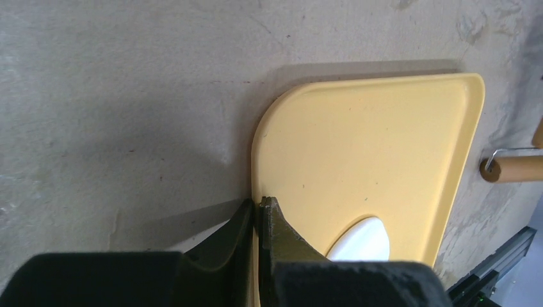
Q: If you push the yellow tray at (x=362, y=141) toward the centre of the photo, on which side of it are you, right or left?
A: Right
Q: The yellow tray at (x=362, y=141) should sit in the middle of the final image. Adding canvas is not allowed, only trimming: which side, left or right?
A: Left
